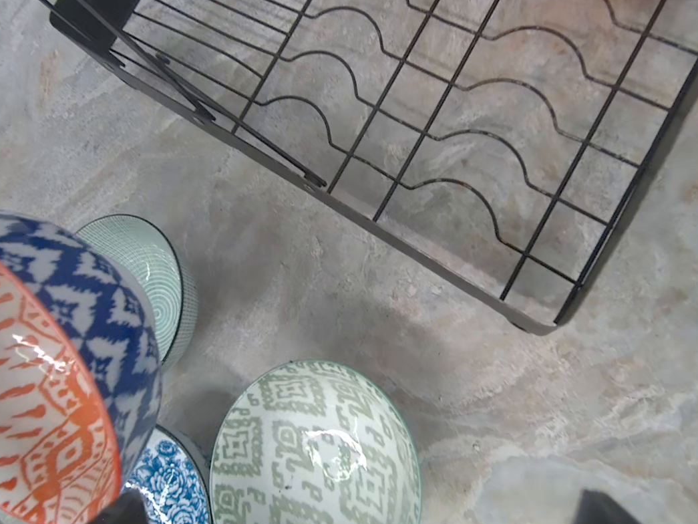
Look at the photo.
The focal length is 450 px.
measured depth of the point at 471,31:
308 millimetres
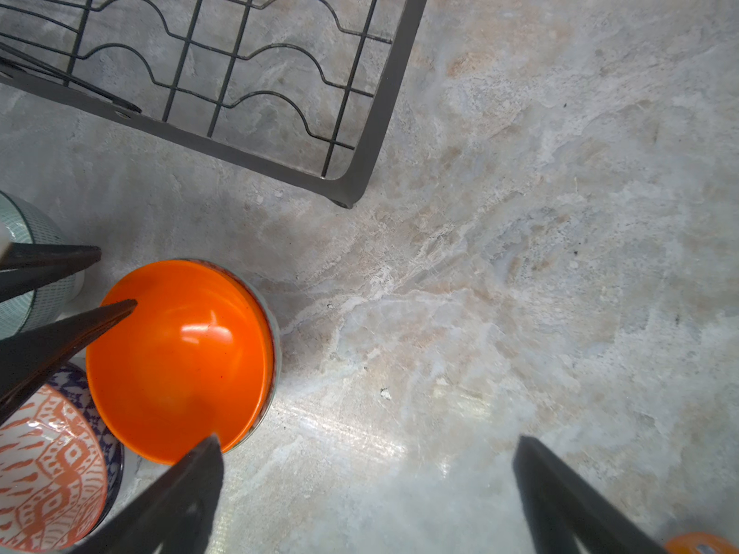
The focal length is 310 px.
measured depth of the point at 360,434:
236 millimetres
